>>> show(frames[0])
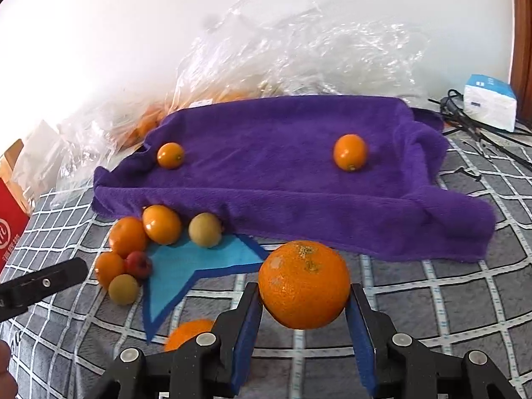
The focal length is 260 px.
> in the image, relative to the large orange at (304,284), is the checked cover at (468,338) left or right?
right
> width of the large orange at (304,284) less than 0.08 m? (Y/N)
Y
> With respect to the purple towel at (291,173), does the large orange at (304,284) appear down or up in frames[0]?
down
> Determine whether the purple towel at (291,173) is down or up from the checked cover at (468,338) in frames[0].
up
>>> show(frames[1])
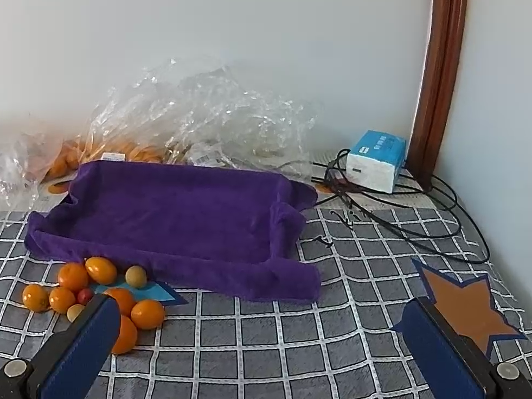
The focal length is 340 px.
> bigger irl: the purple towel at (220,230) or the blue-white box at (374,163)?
purple towel
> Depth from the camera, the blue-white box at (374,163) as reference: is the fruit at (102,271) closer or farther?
closer
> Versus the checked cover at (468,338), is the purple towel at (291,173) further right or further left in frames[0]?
left
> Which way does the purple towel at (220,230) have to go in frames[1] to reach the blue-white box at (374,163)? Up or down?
up
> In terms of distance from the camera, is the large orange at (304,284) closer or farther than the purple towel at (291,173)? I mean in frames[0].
closer
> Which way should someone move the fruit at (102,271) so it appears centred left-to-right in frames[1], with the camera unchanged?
right
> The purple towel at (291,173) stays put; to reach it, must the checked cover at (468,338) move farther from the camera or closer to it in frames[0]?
farther
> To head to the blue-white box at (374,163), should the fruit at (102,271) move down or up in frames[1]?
up
